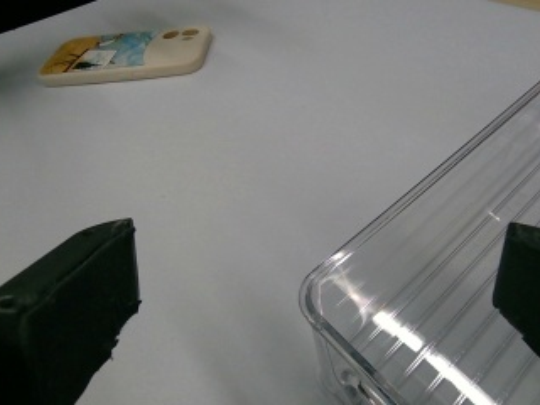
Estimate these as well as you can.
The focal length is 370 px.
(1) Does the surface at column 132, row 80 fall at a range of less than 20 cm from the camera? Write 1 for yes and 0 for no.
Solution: 0
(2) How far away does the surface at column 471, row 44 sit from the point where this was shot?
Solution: 30.6 cm
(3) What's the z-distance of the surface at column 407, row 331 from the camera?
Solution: 16.5 cm
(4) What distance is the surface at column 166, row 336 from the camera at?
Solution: 18.2 cm
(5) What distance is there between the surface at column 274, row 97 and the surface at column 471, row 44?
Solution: 17.5 cm
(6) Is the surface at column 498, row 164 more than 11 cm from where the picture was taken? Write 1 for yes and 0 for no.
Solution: 1
